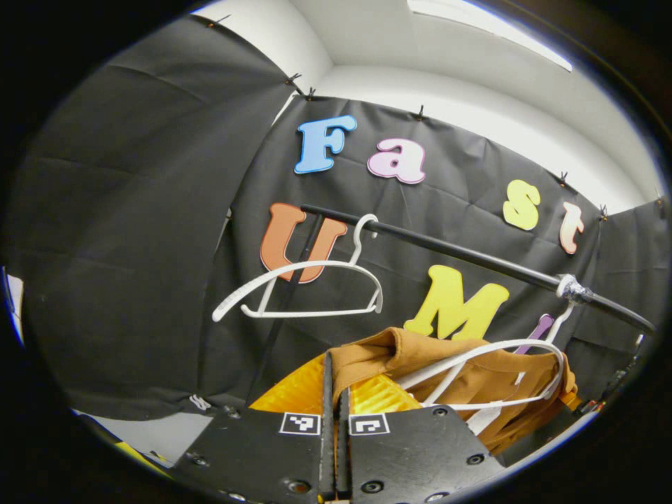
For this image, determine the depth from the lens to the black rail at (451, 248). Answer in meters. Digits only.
0.241
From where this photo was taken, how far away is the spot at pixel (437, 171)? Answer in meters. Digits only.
0.761
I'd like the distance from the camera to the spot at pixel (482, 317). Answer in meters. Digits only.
0.625
